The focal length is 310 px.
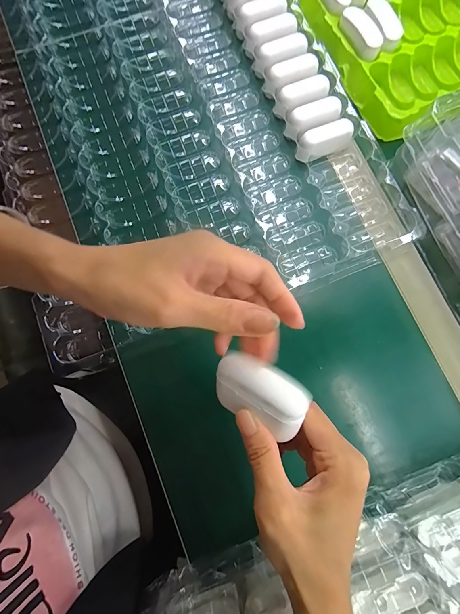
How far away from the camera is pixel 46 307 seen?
291 millimetres

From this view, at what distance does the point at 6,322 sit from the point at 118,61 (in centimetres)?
78.7

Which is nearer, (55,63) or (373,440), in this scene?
(373,440)

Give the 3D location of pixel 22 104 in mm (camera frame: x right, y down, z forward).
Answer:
(-244, -237, 359)

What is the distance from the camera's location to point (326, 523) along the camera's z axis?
0.172m

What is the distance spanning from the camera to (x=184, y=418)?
331 mm

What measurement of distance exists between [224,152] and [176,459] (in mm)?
341

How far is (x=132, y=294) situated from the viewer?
0.540ft

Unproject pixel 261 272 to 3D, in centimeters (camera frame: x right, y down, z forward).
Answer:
(2.0, -2.2, 19.1)

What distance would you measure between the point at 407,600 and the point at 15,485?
0.319 meters

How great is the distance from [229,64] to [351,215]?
0.239 m

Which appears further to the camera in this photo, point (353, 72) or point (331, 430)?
point (353, 72)

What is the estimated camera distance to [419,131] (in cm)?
30.2

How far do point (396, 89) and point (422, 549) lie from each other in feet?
1.571

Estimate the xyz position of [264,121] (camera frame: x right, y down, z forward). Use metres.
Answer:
(0.041, -0.220, 0.363)

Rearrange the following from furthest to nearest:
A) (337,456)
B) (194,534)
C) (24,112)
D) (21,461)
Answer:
(24,112) > (194,534) > (21,461) > (337,456)

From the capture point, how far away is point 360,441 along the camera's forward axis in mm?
298

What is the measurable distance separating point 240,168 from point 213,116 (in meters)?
0.075

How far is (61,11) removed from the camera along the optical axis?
0.379m

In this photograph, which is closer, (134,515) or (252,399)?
(252,399)

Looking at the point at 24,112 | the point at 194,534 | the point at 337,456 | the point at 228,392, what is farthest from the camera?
the point at 24,112

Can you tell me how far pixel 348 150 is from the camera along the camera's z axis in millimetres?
358

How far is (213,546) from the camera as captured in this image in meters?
0.275
